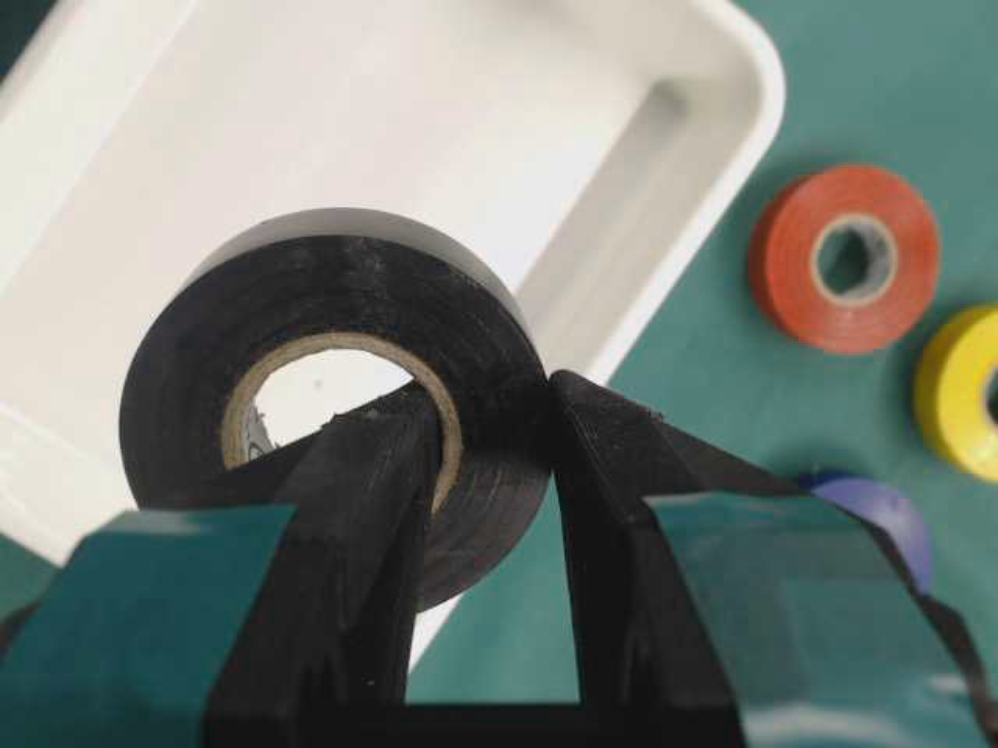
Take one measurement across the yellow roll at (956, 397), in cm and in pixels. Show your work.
True size: about 6.4 cm
Opposite edges: (956, 315), (956, 466)
Apparent size = 466 - 315 = 151 px
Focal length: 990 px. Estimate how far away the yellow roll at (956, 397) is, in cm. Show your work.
Distance from the camera = focal length * true size / apparent size = 990 * 6.4 / 151 = 42.0 cm
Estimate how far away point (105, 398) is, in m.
0.374
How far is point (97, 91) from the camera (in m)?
0.353
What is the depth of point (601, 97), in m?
0.389
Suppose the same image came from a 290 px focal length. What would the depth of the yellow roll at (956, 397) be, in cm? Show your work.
Distance from the camera = focal length * true size / apparent size = 290 * 6.4 / 151 = 12.3 cm
